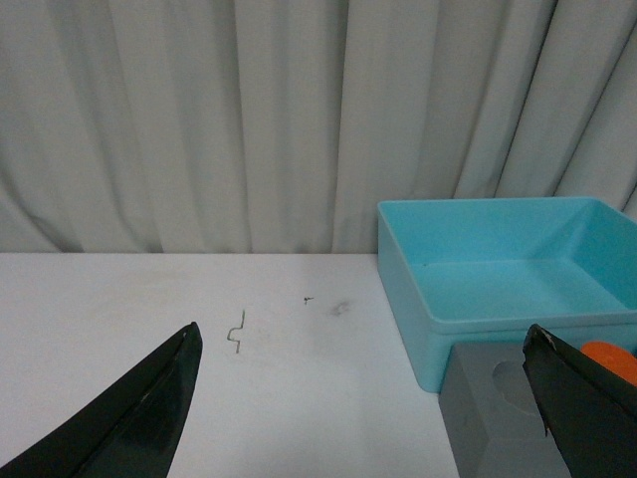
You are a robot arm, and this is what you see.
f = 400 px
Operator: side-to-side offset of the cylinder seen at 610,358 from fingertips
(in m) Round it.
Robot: Right 0.24 m
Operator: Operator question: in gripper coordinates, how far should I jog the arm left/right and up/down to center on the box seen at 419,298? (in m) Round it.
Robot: Right 0.08 m, down 0.16 m
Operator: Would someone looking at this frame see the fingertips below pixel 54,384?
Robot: No
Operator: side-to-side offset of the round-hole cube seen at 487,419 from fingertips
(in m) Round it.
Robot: Right 0.11 m
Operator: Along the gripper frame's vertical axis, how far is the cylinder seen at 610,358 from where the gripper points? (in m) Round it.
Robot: Down 0.18 m
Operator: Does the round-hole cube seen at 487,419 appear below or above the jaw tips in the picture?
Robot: Below
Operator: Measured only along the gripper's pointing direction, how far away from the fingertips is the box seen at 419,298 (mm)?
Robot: Around 213 mm
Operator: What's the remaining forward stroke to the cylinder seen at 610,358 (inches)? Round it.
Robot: Around 6 in
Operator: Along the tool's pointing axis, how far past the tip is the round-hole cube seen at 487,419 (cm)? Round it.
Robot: Around 10 cm
